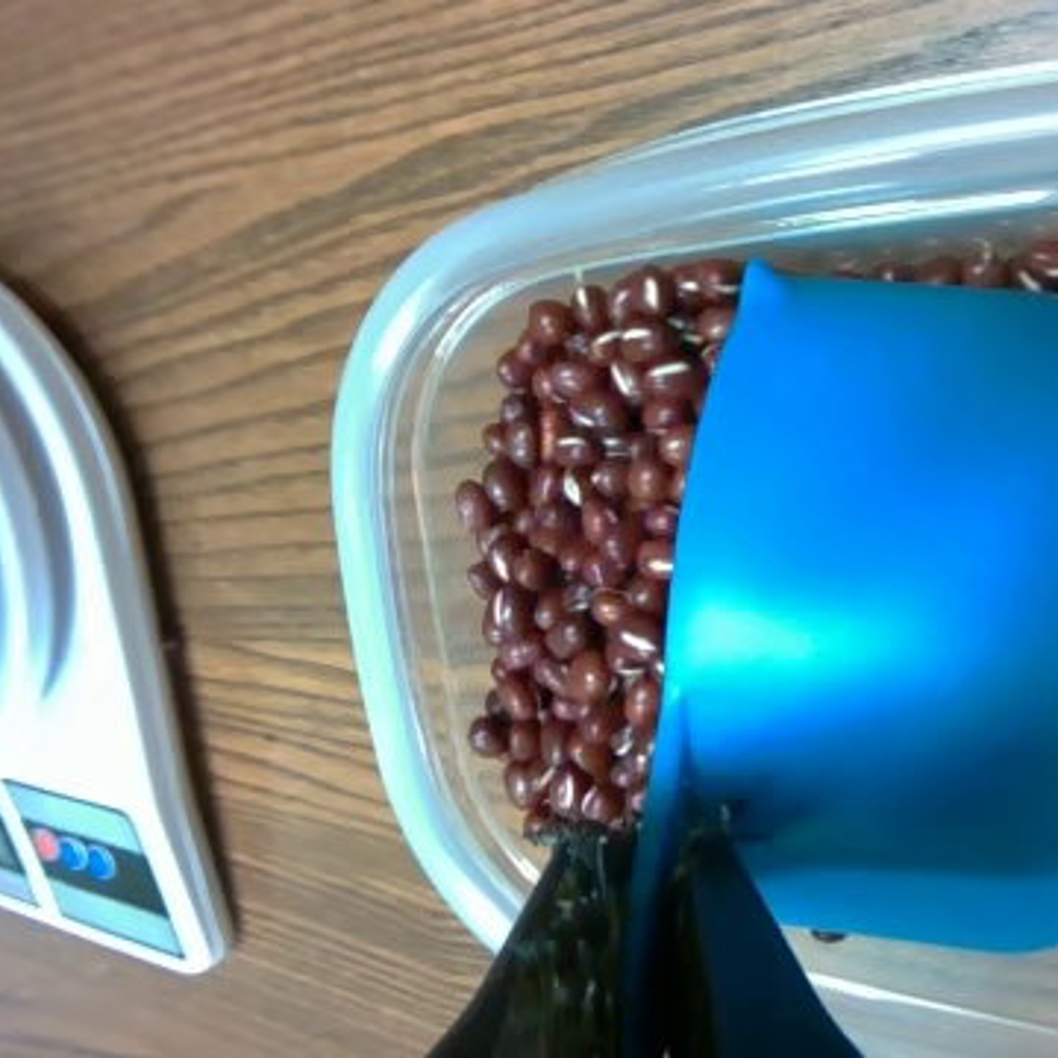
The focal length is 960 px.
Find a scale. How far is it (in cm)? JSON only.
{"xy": [42, 803], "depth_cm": 29.4}
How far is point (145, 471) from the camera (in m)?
0.266
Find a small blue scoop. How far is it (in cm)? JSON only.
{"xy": [924, 618], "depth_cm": 9.0}
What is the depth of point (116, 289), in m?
0.254
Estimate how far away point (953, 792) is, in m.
0.092
